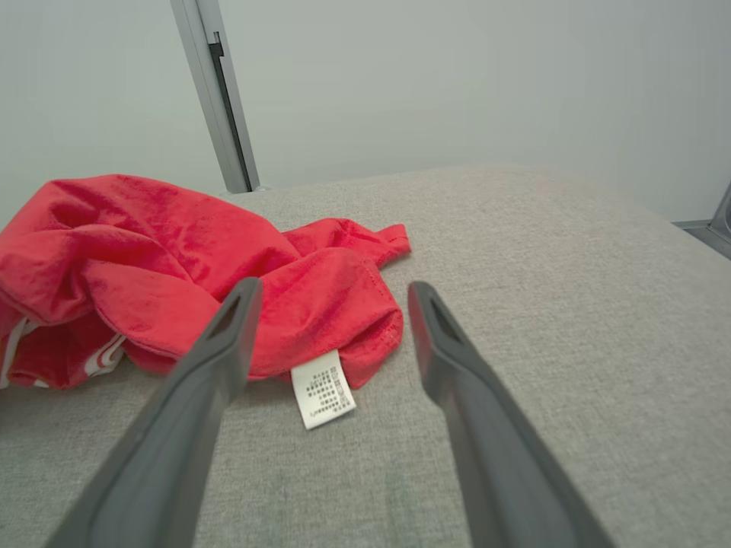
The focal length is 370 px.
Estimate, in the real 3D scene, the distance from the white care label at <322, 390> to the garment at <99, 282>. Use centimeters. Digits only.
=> 11.3
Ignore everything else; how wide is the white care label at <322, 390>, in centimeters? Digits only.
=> 2.5
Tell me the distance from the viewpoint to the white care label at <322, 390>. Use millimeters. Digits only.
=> 176
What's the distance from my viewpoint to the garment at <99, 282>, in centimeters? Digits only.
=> 16.6
